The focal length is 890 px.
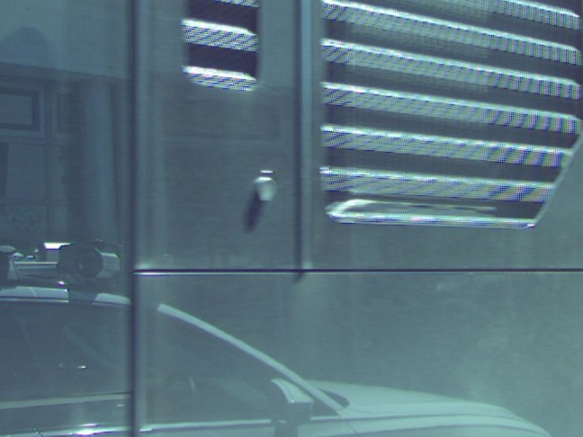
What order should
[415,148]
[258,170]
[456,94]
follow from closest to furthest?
[258,170]
[415,148]
[456,94]

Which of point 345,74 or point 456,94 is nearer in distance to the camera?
point 345,74

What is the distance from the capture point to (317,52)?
68.4 inches

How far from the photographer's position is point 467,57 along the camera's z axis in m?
2.15

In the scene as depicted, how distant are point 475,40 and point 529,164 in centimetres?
35

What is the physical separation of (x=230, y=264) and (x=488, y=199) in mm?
756

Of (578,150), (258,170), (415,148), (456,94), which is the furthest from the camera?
(578,150)

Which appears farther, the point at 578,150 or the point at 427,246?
the point at 578,150

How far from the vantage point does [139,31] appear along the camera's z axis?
2143mm

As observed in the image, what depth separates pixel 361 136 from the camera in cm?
184

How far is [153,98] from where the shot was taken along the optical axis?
6.59 feet

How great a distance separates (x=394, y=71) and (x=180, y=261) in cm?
64

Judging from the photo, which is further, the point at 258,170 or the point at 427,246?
the point at 427,246

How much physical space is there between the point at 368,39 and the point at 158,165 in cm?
51

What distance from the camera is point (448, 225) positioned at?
1976mm

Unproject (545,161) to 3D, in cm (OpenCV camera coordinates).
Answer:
(64, -14, 231)

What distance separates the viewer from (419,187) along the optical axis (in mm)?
1905

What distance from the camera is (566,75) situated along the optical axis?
2.30m

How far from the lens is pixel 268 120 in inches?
68.6

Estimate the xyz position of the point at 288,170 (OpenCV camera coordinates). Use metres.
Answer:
(-0.01, -0.09, 1.67)

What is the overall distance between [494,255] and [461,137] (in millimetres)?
276

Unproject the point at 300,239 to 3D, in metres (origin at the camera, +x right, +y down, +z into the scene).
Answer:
(0.01, 0.04, 1.75)

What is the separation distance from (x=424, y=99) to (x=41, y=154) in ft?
3.47
